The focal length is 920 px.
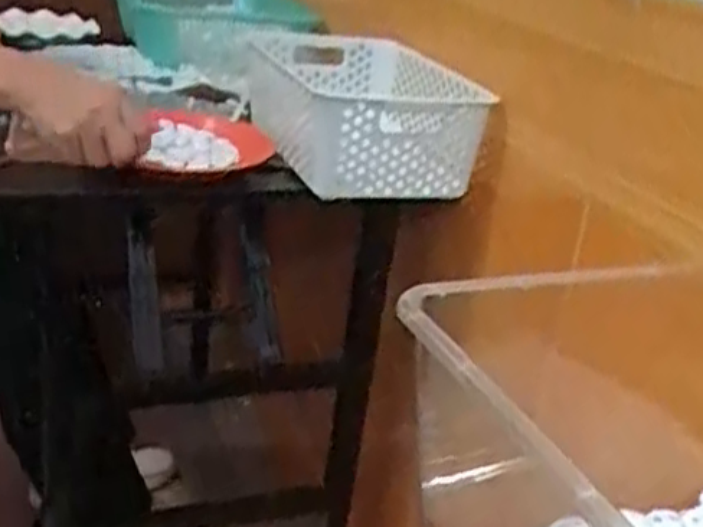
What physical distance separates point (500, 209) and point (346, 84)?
0.36 m

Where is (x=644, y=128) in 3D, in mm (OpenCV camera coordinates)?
(257, -118, 802)

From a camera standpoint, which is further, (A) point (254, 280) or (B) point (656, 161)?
(A) point (254, 280)

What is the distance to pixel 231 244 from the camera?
108.7 centimetres

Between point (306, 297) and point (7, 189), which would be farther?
point (306, 297)

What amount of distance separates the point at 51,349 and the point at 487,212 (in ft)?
1.98

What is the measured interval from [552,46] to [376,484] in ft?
2.10

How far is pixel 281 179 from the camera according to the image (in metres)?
1.03

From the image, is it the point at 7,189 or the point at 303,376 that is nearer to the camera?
the point at 7,189

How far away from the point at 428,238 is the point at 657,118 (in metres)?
0.34

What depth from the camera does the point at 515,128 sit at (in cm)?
94.4

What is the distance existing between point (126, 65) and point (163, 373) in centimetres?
55.6

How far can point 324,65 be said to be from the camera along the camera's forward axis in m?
1.23

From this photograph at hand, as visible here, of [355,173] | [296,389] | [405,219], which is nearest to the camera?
[355,173]

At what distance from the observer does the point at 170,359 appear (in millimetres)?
1286

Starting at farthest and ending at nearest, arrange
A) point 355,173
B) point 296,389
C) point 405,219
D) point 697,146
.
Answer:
point 296,389
point 405,219
point 355,173
point 697,146

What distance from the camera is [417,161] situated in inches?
38.37

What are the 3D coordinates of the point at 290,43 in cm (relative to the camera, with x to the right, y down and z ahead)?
(-8.4, -30.2, 126.4)

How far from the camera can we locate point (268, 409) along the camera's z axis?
53.72 inches

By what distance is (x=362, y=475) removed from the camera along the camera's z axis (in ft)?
4.01

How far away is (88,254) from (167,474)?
691 millimetres

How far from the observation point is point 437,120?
3.122 ft

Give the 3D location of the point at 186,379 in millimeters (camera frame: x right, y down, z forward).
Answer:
(-236, 166, 1316)
